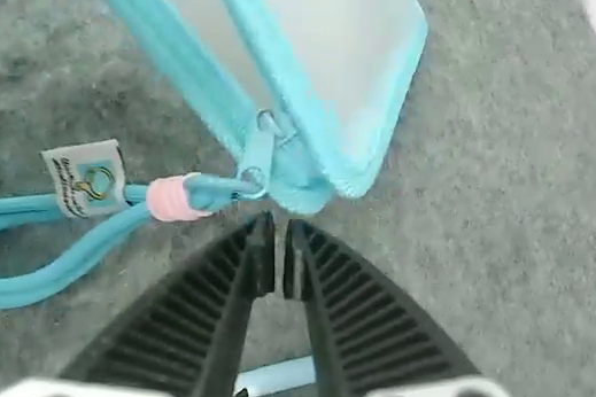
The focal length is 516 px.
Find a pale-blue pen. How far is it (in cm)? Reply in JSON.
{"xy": [276, 377], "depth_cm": 22.4}
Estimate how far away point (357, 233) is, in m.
0.263
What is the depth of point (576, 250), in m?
0.325
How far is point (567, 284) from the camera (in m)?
0.314
